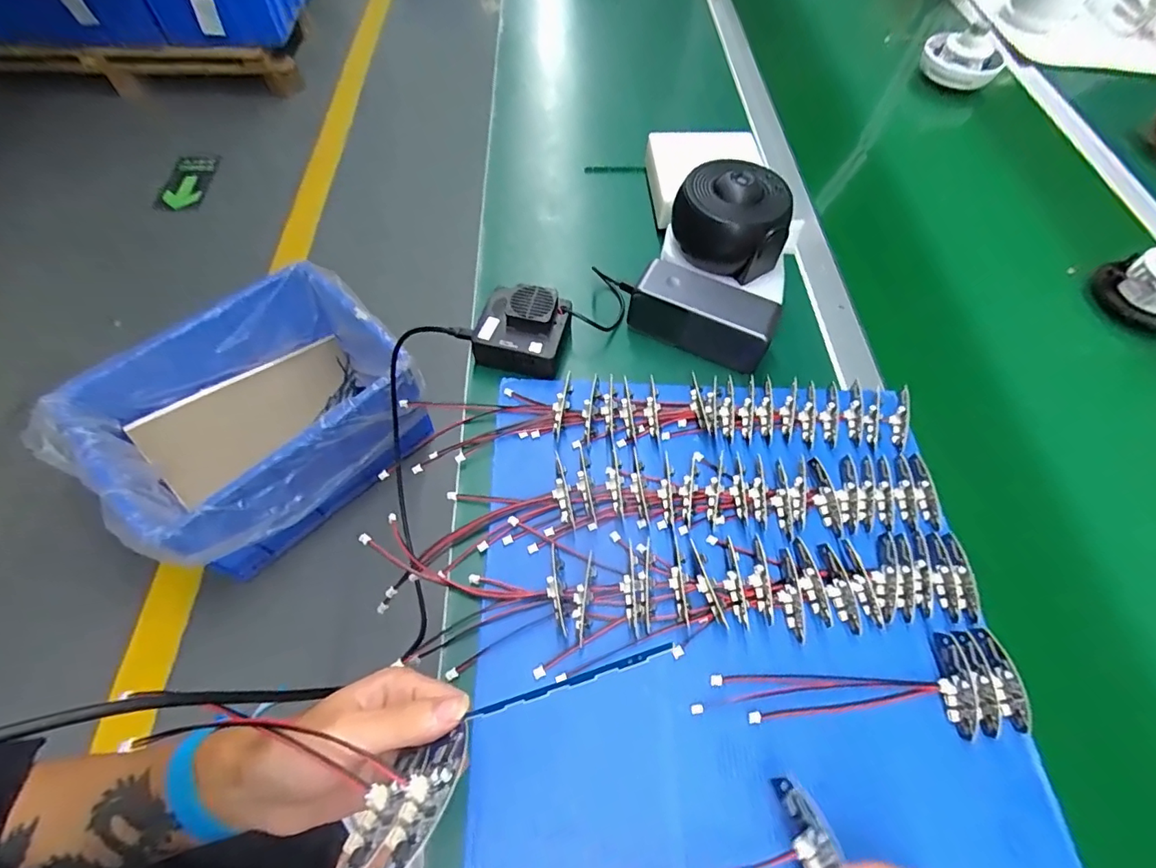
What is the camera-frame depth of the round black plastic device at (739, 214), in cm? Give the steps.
Edges: (738, 160), (738, 283)
Physical size parallel to the image plane ~ 12.0 cm
Size in the image = 283 - 160 = 123 px
Focal length ~ 510 px
Depth = focal length * physical size / size in the image = 510 * 12.0 / 123 = 49.8 cm
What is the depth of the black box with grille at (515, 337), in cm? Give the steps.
Edges: (478, 320), (565, 339)
Physical size parallel to the image plane ~ 8.1 cm
Size in the image = sqrt((565 - 478)**2 + (339 - 320)**2) = 89 px
Depth = focal length * physical size / size in the image = 510 * 8.1 / 89 = 46.4 cm
